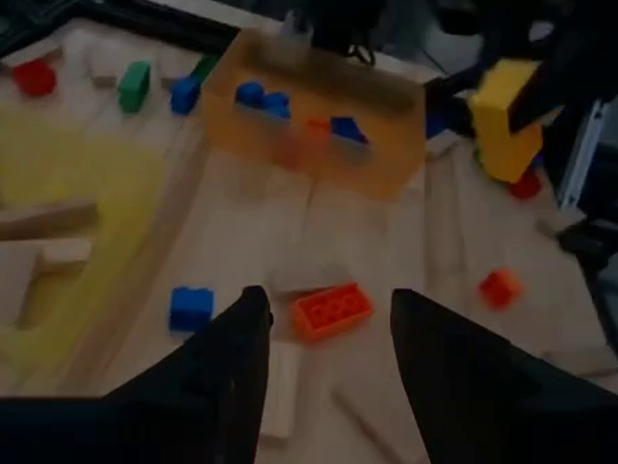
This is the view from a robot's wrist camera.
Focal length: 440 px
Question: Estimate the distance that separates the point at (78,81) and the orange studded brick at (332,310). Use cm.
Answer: Roughly 41.7 cm in a straight line.

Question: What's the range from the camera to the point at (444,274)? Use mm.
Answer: I'd estimate 467 mm.

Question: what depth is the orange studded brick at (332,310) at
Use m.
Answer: It's roughly 0.380 m from the lens.

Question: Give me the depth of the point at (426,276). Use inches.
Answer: Close to 18.0 in.

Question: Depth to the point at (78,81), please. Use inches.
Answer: Roughly 20.7 in.

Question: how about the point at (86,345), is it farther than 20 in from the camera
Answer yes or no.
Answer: no

